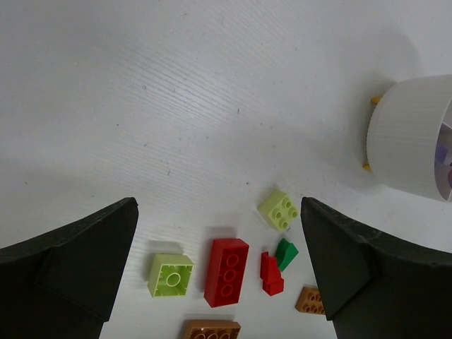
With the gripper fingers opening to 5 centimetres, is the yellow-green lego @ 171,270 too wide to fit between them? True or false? False
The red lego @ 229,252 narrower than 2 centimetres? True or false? False
